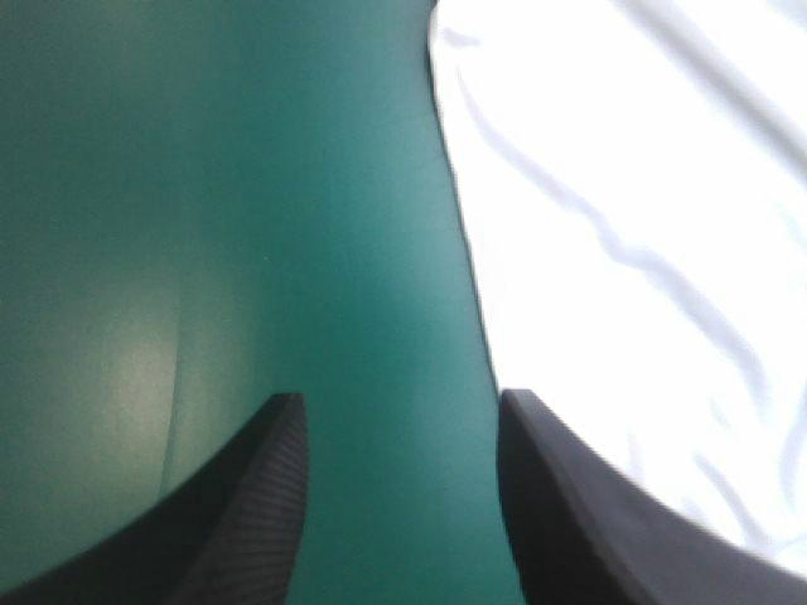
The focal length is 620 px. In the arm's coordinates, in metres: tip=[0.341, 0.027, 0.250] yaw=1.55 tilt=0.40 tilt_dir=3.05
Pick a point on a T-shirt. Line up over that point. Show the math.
T-shirt: at (643, 238)
Going straight down, the gripper lands at: (391, 350)
Offset right in the image ≈ 0.118 m
Offset up in the image ≈ 0.049 m
Image right, in the arm's axes = (cos(yaw), sin(yaw)) = (cos(1.55), sin(1.55)) = (0.021, 1.000)
Image up, in the arm's axes = (-sin(yaw), cos(yaw)) = (-1.000, 0.021)
Move = offset right · image right + offset up · image up = 0.118 · (0.021, 1.000) + 0.049 · (-1.000, 0.021) = (-0.047, 0.119) m
Target = tip + move = (0.341, 0.027) + (-0.047, 0.119) = (0.294, 0.146) m
Distance to move = √((-0.047)² + 0.119²) = 0.128 m
Lined up to begin with (within 0.02 m)? 0.128 ≥ 0.02, so no
